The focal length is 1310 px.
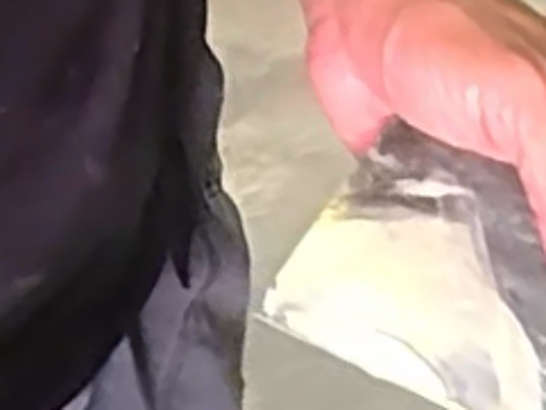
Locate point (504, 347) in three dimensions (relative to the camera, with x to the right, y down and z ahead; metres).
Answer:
(0.069, 0.043, 0.398)

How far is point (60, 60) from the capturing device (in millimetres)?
396

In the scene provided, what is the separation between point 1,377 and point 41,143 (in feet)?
0.41

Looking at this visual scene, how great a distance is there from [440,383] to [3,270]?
14.6 centimetres

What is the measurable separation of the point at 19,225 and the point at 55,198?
0.02 m

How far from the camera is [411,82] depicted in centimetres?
40.2

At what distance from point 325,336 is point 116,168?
0.11 metres

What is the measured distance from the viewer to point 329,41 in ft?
1.42

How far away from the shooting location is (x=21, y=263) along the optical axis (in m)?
0.43

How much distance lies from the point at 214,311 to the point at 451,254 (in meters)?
0.33

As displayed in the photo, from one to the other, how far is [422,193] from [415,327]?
44 millimetres

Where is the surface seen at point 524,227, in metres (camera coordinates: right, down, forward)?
(0.077, 0.007, 0.412)

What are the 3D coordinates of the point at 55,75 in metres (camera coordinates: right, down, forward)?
(-0.067, -0.040, 0.400)

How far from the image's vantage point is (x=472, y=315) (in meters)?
0.40

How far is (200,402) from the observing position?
736 millimetres

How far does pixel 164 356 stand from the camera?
2.266 ft

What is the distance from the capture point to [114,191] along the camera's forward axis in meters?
0.47

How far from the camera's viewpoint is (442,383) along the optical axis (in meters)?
0.40
